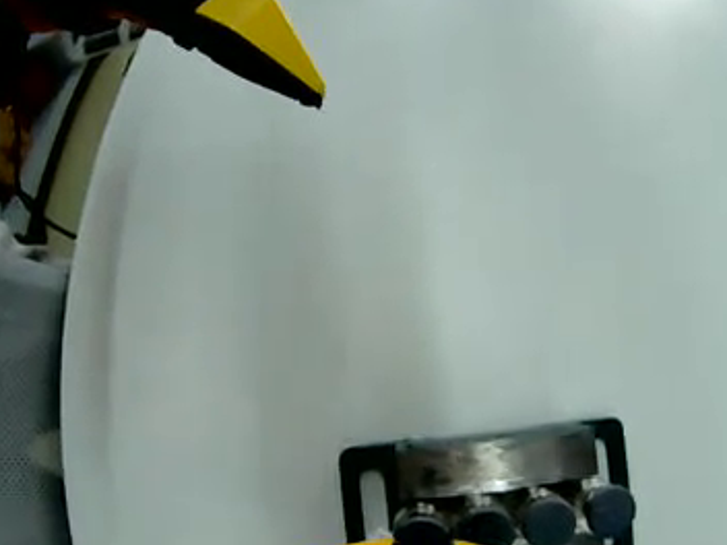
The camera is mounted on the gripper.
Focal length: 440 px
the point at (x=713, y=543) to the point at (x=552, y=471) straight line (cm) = 13.2
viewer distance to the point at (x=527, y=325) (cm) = 20.4
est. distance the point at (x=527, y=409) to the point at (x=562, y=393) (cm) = 2.0
